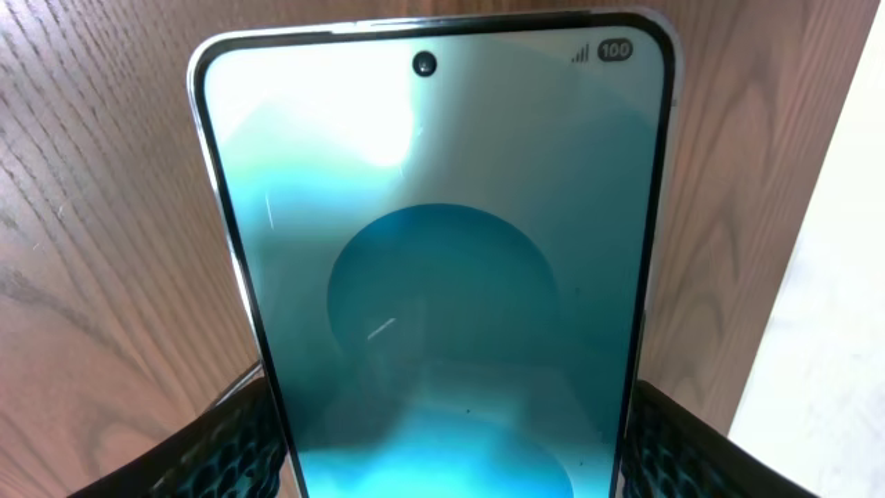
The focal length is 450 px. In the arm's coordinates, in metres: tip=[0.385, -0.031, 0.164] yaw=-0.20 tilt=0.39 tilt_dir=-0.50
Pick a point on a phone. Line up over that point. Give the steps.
Phone: at (434, 150)
Spot straight below the gripper: (441, 408)
Error right in the image ≈ 0.000 m
Error up in the image ≈ 0.055 m
Image right, in the arm's axes = (cos(yaw), sin(yaw)) = (cos(-0.20), sin(-0.20)) = (0.980, -0.199)
Image up, in the arm's axes = (-sin(yaw), cos(yaw)) = (0.199, 0.980)
Move = error right × image right + error up × image up = 0.000 × (0.980, -0.199) + 0.055 × (0.199, 0.980) = (0.011, 0.054) m
Goal = tip + move = (0.385, -0.031) + (0.011, 0.054) = (0.396, 0.023) m
Distance to move = √(0.011² + 0.054²) = 0.055 m
Already lined up (within 0.02 m)? 0.055 ≥ 0.02, so no
